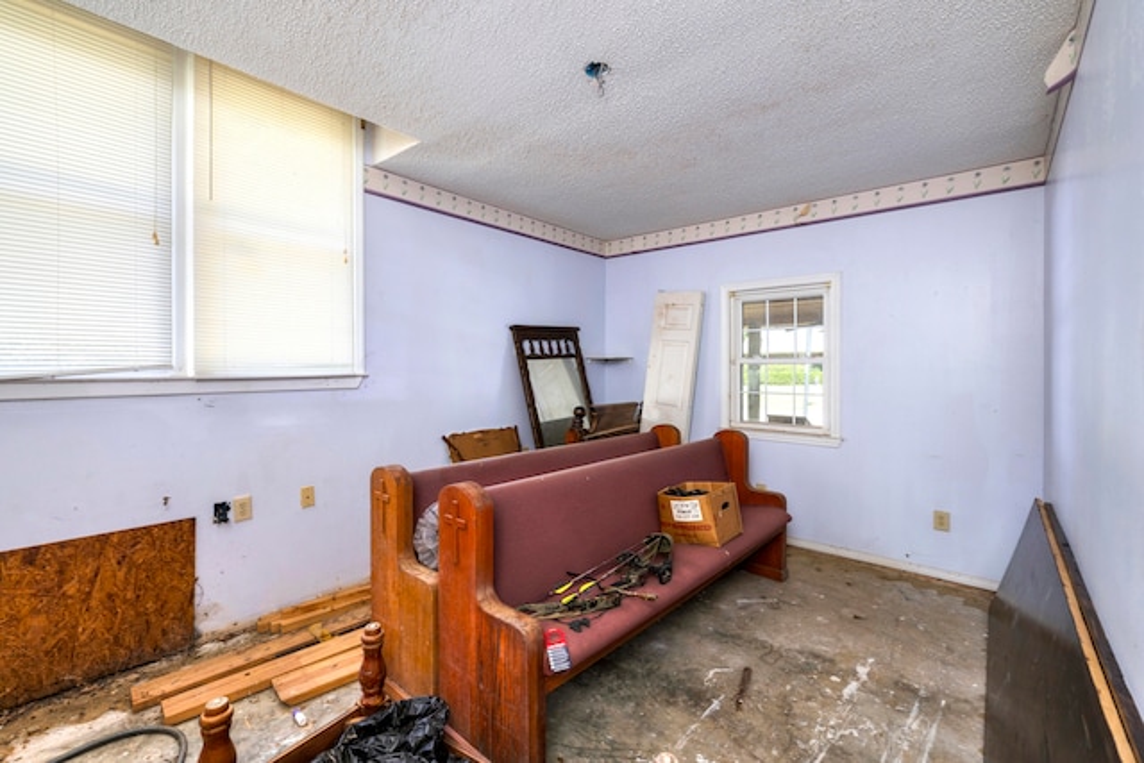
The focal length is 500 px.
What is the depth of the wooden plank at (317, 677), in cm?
204.5
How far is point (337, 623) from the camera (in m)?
2.539
